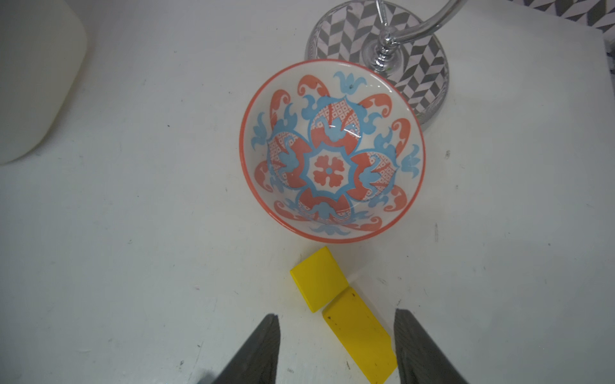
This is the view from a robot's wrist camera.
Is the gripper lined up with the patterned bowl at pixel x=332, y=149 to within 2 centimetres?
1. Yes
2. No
2. No
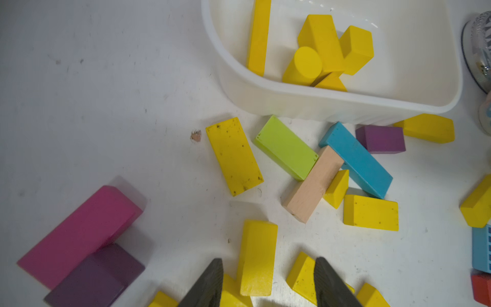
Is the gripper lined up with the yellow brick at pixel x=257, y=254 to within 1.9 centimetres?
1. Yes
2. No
2. No
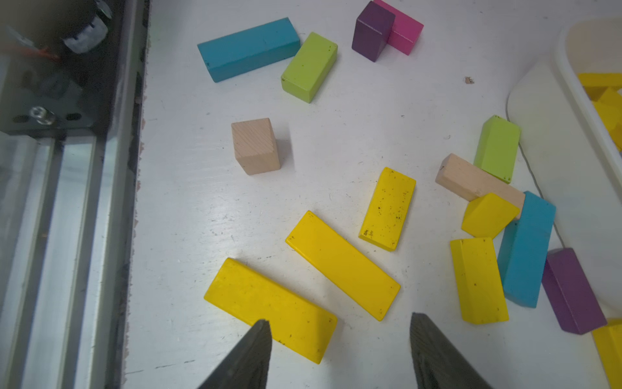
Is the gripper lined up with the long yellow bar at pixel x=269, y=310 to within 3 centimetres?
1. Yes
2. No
2. No
